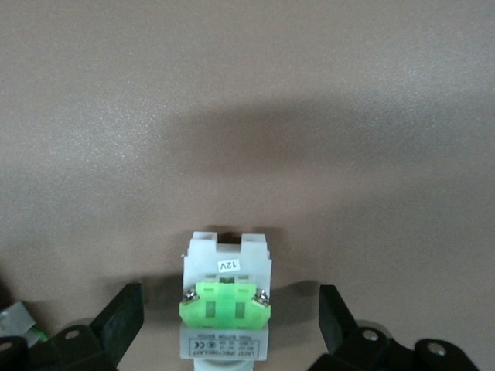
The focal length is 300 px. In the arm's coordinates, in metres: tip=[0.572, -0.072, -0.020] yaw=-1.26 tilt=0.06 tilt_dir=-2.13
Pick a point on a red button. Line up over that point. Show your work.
Red button: pixel (227, 312)
Going straight down, the gripper lands at: (231, 301)
Offset right in the image ≈ 0.000 m
Offset up in the image ≈ 0.017 m (measured in the arm's xy plane; from this camera angle, the point appears below the landing spot)
Image right, in the arm's axes = (cos(yaw), sin(yaw)) = (cos(-1.26), sin(-1.26)) = (0.306, -0.952)
Image up, in the arm's axes = (-sin(yaw), cos(yaw)) = (0.952, 0.306)
Move = offset right × image right + offset up × image up = 0.000 × (0.306, -0.952) + 0.017 × (0.952, 0.306) = (0.016, 0.005) m
Target = tip + move = (0.572, -0.072) + (0.016, 0.005) = (0.588, -0.067) m
Distance to move = √(0.016² + 0.005²) = 0.017 m
Already lined up (within 0.02 m)? 0.017 < 0.02, so yes
